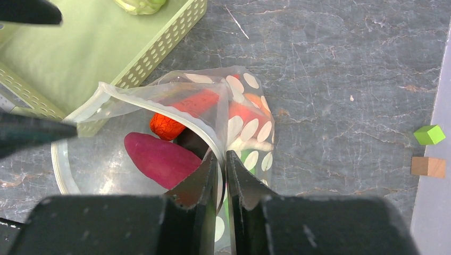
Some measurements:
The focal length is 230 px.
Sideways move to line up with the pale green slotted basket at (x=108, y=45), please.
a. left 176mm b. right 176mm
a. left 176mm
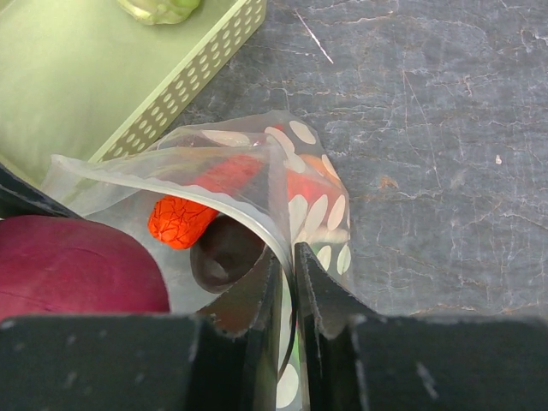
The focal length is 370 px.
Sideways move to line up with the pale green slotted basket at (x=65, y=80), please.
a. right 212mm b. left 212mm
b. left 212mm
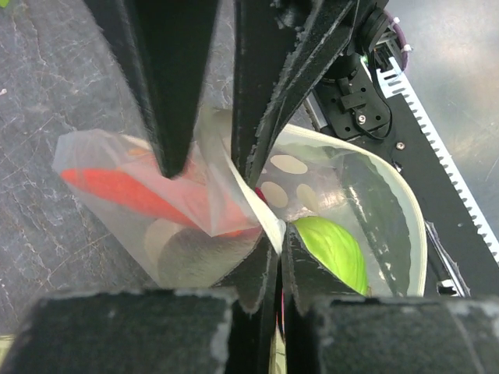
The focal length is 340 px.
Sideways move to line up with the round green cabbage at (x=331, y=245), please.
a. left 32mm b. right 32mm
b. right 32mm
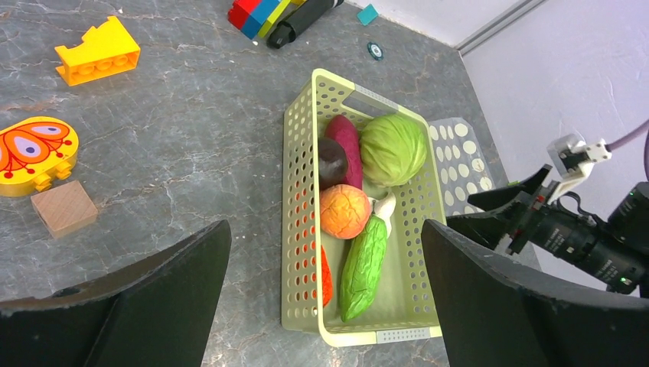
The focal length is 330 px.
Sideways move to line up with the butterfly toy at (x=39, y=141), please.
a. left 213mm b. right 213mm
a. left 213mm
